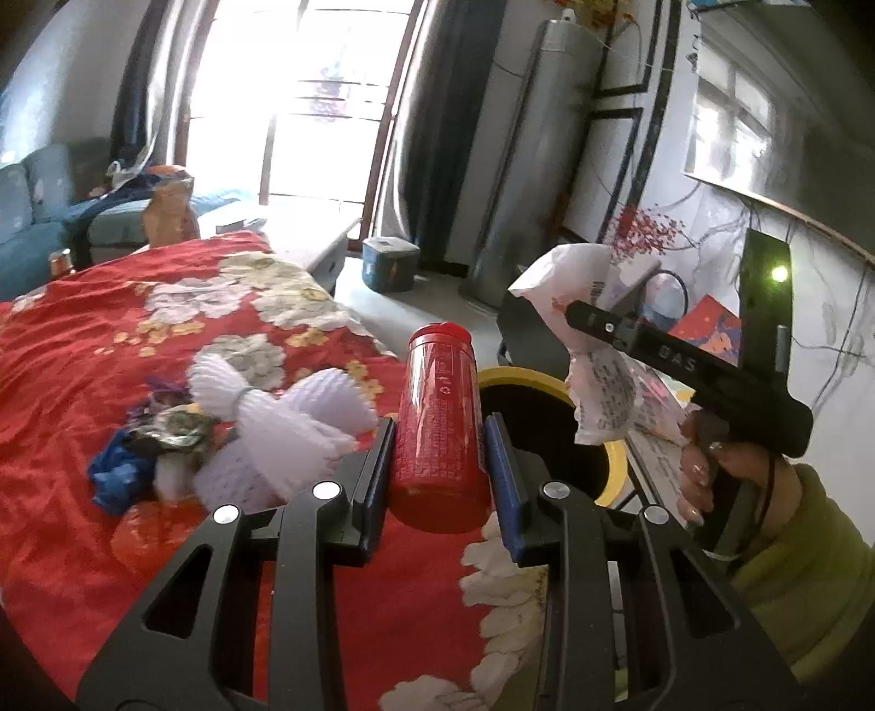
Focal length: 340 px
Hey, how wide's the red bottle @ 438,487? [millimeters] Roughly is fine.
29 mm

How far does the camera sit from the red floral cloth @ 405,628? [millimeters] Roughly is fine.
150 mm

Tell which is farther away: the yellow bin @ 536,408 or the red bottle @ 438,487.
the yellow bin

